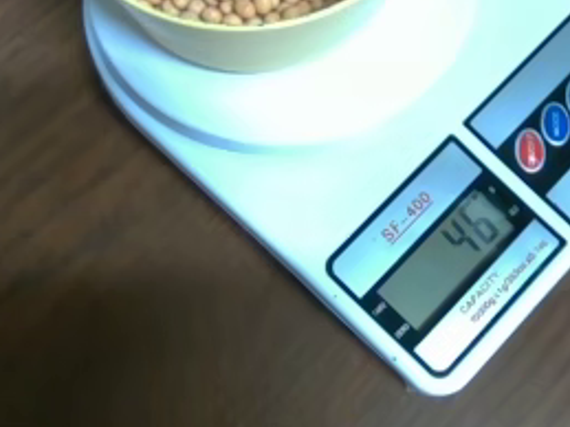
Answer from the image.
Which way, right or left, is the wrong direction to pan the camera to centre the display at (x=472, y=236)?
left
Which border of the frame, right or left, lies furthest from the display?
left
